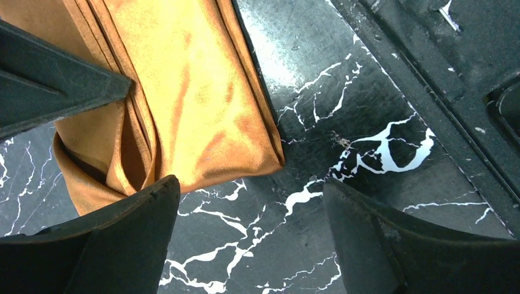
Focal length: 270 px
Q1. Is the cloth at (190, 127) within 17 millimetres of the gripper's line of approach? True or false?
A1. False

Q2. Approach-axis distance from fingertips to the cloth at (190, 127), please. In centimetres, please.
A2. Roughly 3.4 centimetres

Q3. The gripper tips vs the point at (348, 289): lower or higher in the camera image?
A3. Higher

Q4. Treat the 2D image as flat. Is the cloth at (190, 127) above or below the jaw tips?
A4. Above

